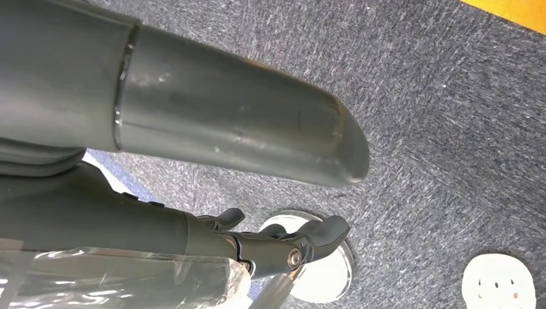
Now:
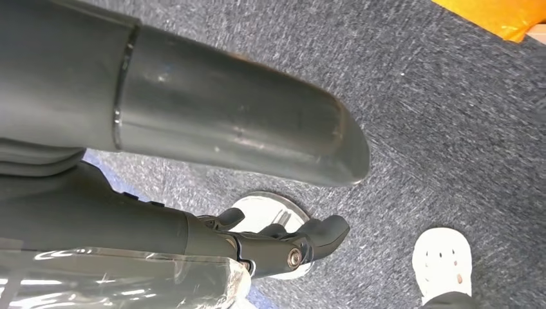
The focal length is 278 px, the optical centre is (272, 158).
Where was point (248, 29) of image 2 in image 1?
[278, 46]
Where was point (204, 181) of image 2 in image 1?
[234, 199]
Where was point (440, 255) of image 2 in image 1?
[496, 285]
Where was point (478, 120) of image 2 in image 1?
[537, 134]
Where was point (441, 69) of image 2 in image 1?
[489, 79]
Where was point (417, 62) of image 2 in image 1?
[461, 73]
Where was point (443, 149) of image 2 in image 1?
[495, 165]
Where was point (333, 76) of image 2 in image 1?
[368, 91]
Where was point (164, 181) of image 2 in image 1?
[194, 199]
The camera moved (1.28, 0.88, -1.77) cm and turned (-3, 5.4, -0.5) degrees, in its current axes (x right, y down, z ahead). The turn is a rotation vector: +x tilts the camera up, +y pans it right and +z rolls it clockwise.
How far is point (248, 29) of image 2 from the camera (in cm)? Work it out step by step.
In image 1: (278, 46)
Lens distortion: small
With the camera's turn undone = (278, 46) rotated by (3, -5.4, 0.5) degrees = (253, 28)
Shift in x = 253 - 248 = 5 px, too small to triangulate
Depth by eye ≈ 67.5 cm
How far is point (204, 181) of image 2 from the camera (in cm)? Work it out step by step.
In image 1: (234, 199)
Lens distortion: small
With the camera's turn undone = (234, 199) rotated by (3, -5.4, 0.5) degrees = (207, 184)
Shift in x = 207 - 204 = 3 px, too small to triangulate
Depth by eye ≈ 95.0 cm
